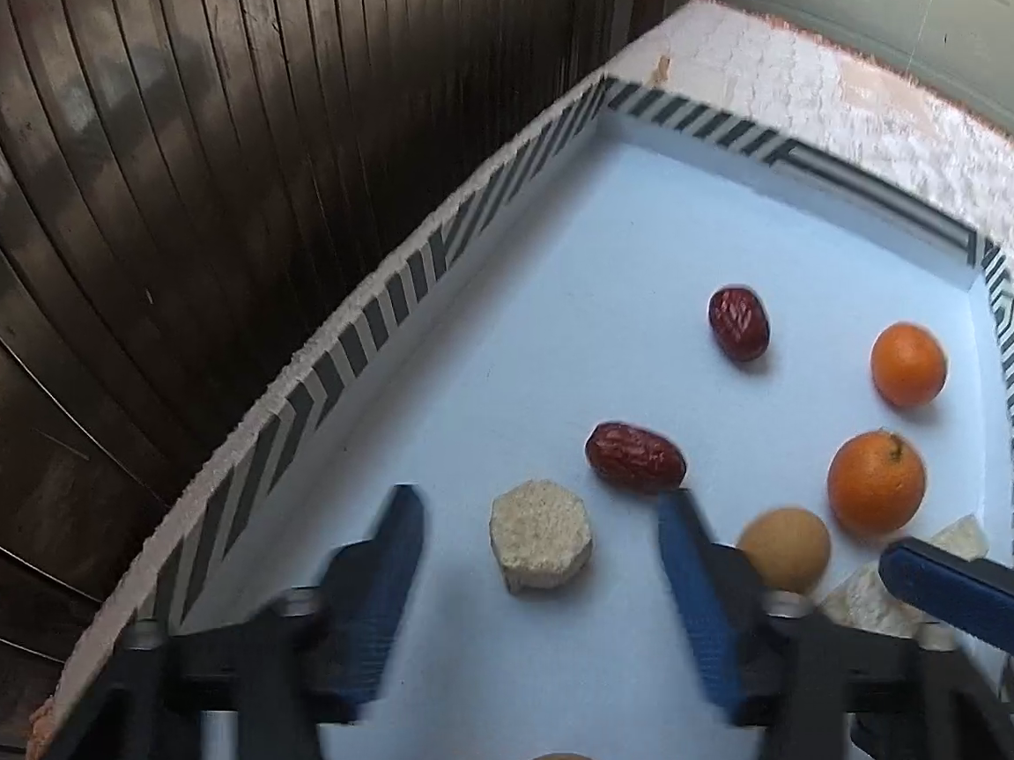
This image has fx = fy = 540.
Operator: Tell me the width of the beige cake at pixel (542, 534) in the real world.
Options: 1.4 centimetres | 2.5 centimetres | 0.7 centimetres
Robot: 2.5 centimetres
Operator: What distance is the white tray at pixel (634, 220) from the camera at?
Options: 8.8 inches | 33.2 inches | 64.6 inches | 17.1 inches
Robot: 8.8 inches
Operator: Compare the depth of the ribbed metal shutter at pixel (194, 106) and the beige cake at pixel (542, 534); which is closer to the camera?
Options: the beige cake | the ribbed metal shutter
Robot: the beige cake
